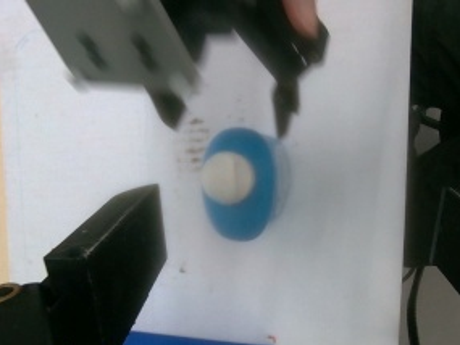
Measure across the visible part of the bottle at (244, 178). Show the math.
True span ≈ 7.9 cm
Edge pixels: (244, 129), (244, 239)
Apparent span = 239 - 129 = 110 px
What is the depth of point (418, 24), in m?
0.456
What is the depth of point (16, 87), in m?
0.444
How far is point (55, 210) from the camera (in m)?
0.450
